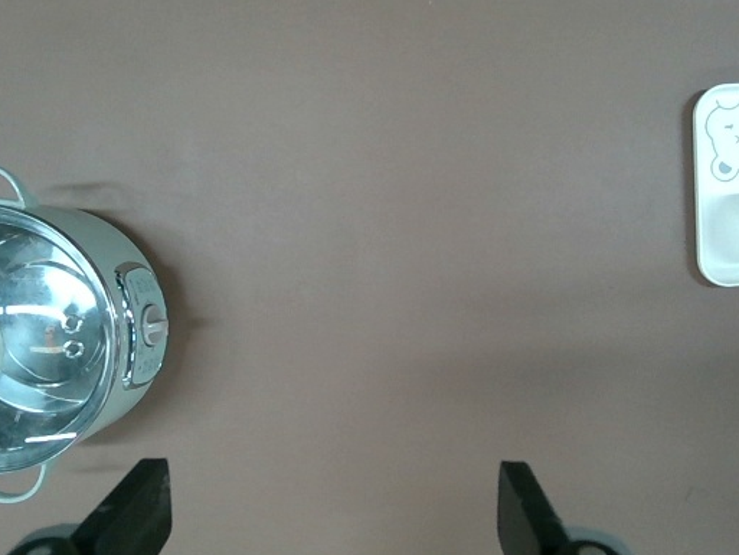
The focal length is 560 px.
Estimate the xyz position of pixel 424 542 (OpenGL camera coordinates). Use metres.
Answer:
(0.064, -0.307, -0.643)

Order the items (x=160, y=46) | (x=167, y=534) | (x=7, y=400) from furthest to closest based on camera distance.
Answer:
(x=160, y=46) > (x=7, y=400) > (x=167, y=534)

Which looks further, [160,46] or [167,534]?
[160,46]

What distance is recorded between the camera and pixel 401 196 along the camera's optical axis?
0.62 meters

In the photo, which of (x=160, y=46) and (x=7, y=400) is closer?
(x=7, y=400)

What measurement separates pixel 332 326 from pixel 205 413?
0.18m

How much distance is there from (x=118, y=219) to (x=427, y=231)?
0.34m

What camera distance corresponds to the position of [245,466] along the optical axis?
63.7 centimetres

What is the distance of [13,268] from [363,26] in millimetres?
442

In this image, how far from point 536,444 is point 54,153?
0.64 m

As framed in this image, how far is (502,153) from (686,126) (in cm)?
21.0

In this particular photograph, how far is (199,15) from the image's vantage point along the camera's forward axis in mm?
609

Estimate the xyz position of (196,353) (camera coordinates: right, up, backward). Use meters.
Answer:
(-0.195, -0.086, -0.630)

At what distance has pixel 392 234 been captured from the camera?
24.57 inches

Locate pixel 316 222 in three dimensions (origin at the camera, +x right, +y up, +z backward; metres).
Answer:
(-0.059, 0.061, -0.623)

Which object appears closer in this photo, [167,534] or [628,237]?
[167,534]

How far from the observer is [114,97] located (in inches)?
24.15

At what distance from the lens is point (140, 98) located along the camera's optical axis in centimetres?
61.4

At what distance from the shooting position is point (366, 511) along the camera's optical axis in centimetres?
64.1

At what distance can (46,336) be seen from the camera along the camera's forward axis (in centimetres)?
55.7

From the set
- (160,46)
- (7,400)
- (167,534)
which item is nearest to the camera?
(167,534)

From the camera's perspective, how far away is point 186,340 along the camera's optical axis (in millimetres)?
629

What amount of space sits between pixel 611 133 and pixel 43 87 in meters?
0.63
